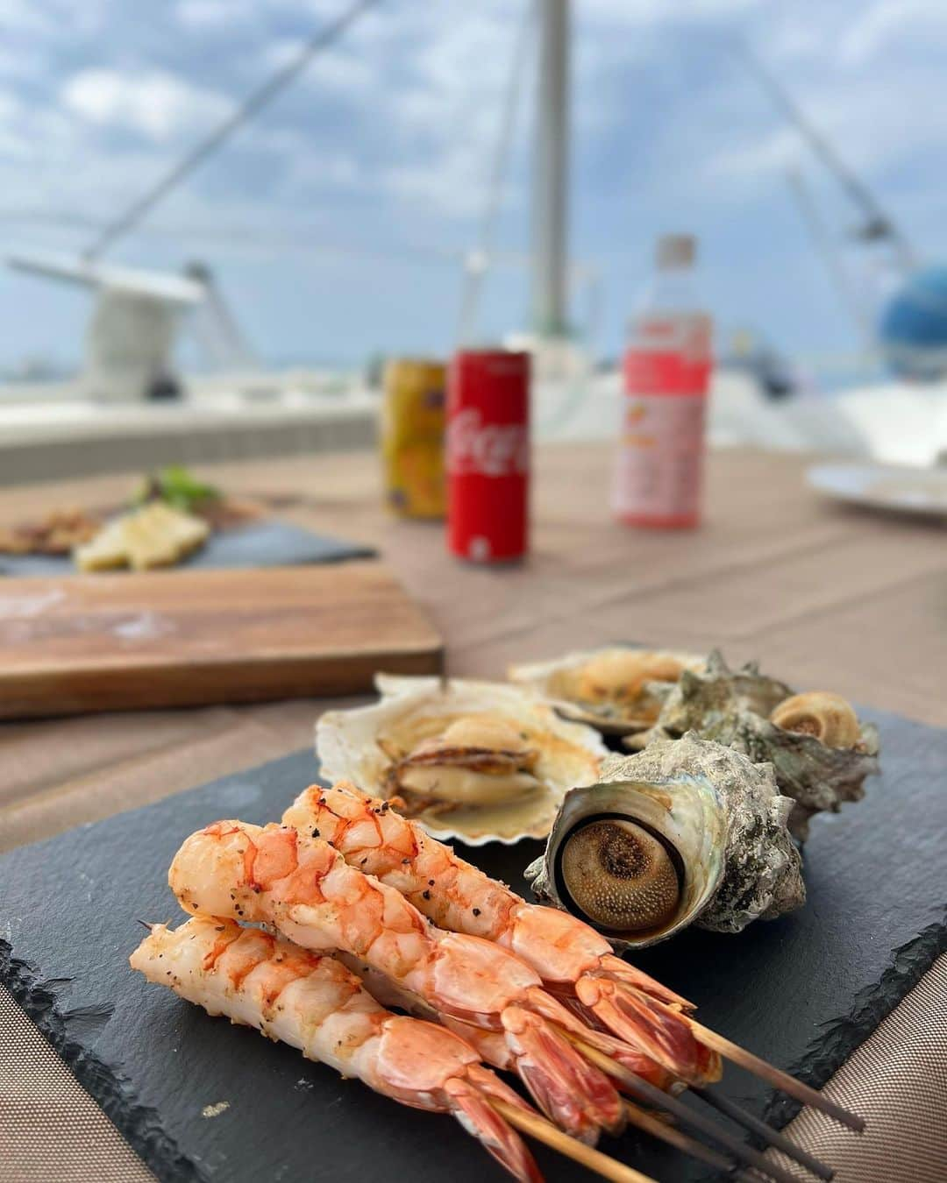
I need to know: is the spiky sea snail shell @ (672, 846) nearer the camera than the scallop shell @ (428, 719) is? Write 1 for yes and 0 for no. 1
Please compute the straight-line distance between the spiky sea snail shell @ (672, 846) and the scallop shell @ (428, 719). 18 cm
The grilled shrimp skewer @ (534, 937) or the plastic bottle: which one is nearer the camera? the grilled shrimp skewer
